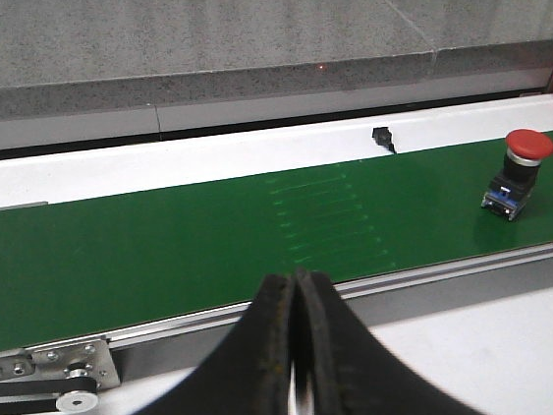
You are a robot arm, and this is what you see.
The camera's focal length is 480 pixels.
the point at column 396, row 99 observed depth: 0.688 m.
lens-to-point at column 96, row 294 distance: 0.377 m.
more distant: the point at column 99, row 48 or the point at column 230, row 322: The point at column 99, row 48.
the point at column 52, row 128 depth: 0.604 m.
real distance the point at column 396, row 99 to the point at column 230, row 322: 0.446 m.
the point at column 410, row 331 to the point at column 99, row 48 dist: 0.503 m.
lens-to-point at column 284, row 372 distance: 0.077 m.
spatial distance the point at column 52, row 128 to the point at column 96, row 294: 0.312 m.
